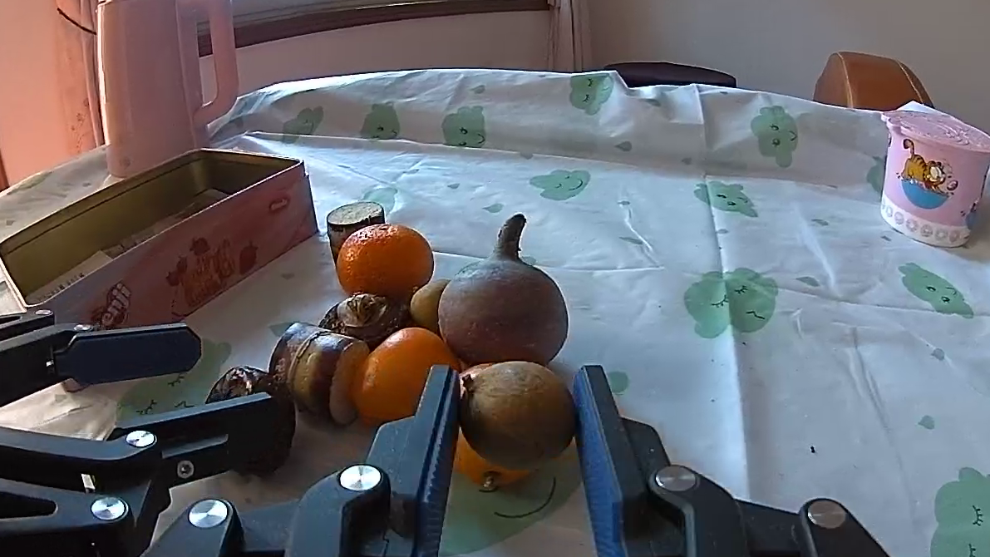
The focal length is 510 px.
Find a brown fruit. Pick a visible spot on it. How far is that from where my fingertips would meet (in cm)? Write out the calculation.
Where the fingertips would meet: pixel (515, 389), depth ~ 12.9 cm
Brown fruit: pixel (503, 308), depth ~ 17.5 cm
Forward = object depth - fingertip depth = 17.5 - 12.9 = 4.6 cm
Right of the fingertips ~ -0.4 cm
Down from the fingertips ~ -1.6 cm
Distance = sqrt(forward**2 + right**2 + down**2) = sqrt(4.6**2 + (-0.4)**2 + (-1.6)**2) = 4.9 cm
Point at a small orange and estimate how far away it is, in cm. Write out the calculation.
Pixel: (382, 258)
Opposite edges: (338, 254), (433, 267)
Apparent span = sqrt((433 - 338)**2 + (267 - 254)**2) = 96 px
Actual span ~ 4.6 cm
Depth = focal length * actual span / apparent span = 510 * 4.6 / 96 = 24.4 cm
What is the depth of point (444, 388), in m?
0.11
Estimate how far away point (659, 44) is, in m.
2.37
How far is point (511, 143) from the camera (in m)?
0.46
